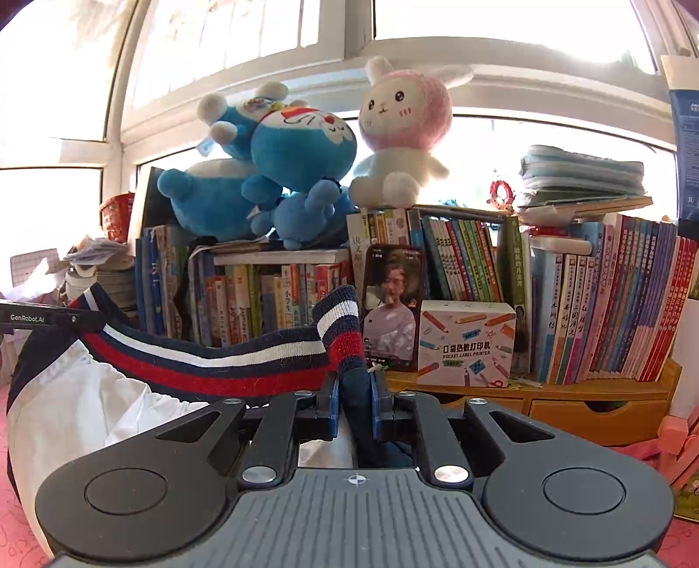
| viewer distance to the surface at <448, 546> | 3.8 centimeters. |
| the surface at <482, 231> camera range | 40.3 centimeters. |
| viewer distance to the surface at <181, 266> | 47.6 centimeters. |
